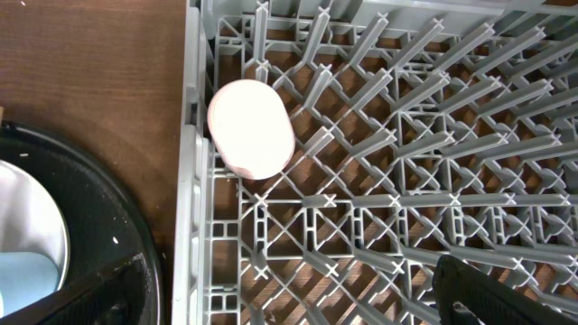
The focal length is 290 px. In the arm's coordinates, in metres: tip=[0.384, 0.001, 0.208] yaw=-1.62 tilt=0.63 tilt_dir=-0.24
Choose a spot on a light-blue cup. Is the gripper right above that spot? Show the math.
Light-blue cup: pixel (29, 272)
Where the gripper would land: (258, 235)
Offset right in the picture ≈ -0.188 m
Offset up in the picture ≈ -0.030 m
Picture right, in the arm's axes = (cos(yaw), sin(yaw)) = (cos(-1.62), sin(-1.62)) = (-0.049, -0.999)
Picture up, in the arm's axes = (-sin(yaw), cos(yaw)) = (0.999, -0.049)
Move = offset right × picture right + offset up × picture up = -0.188 × (-0.049, -0.999) + (-0.030) × (0.999, -0.049) = (-0.021, 0.189) m
Goal = tip + move = (0.384, 0.001) + (-0.021, 0.189) = (0.363, 0.190) m
Length of the move = √((-0.021)² + 0.189²) = 0.190 m
Lined up (within 0.02 m)? 0.190 ≥ 0.02, so no
